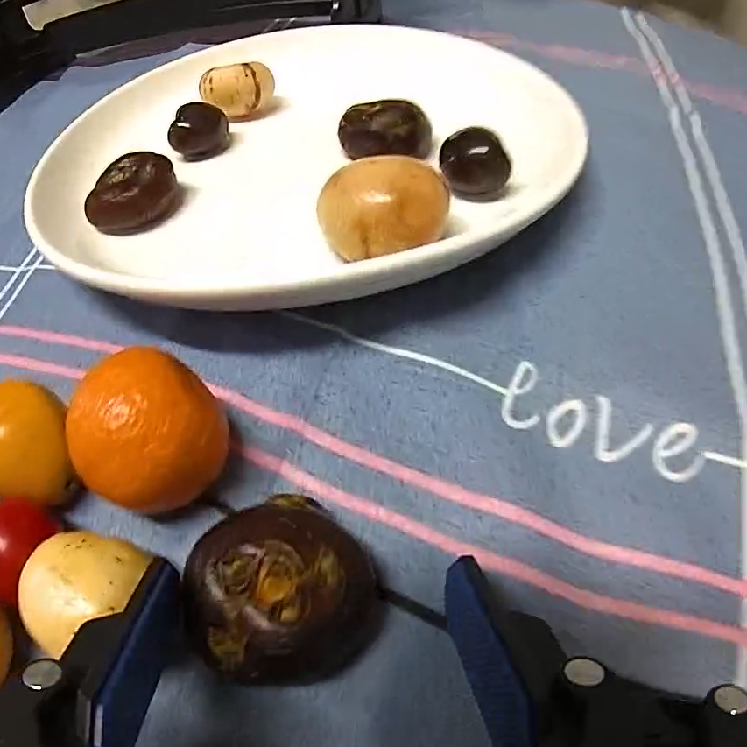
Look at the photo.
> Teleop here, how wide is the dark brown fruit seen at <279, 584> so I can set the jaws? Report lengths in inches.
Probably around 1.7 in.
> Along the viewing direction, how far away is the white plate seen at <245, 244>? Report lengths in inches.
Depth: 7.8 in.
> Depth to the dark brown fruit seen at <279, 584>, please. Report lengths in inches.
Its depth is about 4.5 in.
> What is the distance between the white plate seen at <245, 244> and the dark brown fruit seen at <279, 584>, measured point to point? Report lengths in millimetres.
Somewhere around 137 mm.
